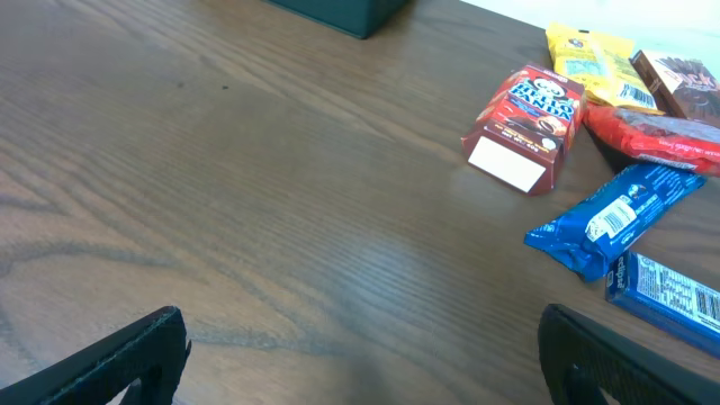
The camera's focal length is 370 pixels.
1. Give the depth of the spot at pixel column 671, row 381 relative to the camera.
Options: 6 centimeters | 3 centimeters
6 centimeters
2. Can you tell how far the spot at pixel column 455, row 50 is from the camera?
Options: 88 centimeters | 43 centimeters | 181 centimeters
43 centimeters
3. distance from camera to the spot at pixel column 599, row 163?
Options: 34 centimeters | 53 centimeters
34 centimeters
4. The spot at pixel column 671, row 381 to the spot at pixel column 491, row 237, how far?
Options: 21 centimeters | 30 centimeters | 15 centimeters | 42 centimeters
21 centimeters
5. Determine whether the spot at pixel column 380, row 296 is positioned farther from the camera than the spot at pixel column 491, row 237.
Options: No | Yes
No
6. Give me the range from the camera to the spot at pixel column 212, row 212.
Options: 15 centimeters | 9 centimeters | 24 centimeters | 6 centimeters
24 centimeters
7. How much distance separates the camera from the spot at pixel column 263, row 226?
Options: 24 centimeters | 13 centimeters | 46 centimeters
24 centimeters
